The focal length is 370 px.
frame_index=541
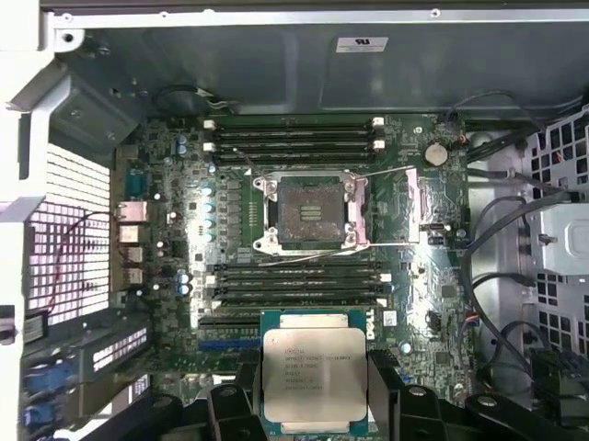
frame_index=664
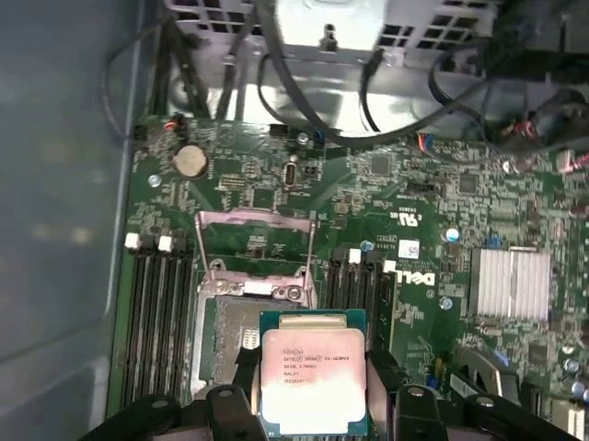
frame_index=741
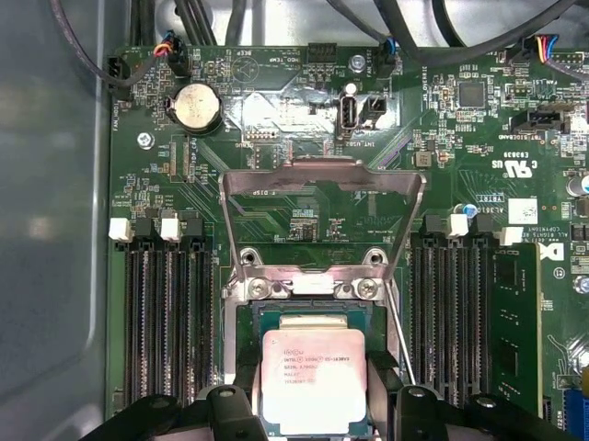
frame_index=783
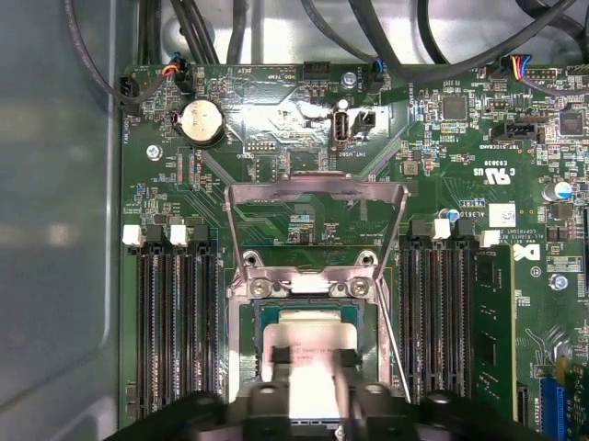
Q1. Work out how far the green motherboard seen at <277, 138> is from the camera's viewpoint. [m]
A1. Estimated at 0.178 meters.

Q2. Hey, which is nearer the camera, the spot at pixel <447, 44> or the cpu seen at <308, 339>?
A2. The cpu seen at <308, 339> is closer to the camera.

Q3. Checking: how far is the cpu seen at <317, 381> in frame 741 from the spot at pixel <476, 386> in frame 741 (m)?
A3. I get 0.072 meters.

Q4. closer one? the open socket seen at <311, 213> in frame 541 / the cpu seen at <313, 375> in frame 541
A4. That's the cpu.

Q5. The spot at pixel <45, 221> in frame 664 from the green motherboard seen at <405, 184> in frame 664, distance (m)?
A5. About 0.203 meters, straight-line.

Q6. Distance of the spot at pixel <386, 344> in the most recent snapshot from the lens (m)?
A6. 0.173 meters from the camera.

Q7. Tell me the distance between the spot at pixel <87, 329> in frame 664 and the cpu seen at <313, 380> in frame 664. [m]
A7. Roughly 0.142 meters.

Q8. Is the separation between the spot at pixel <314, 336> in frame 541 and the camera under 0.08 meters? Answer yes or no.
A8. no

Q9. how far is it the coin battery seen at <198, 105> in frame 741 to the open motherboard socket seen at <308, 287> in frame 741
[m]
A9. It comes to 0.093 meters.

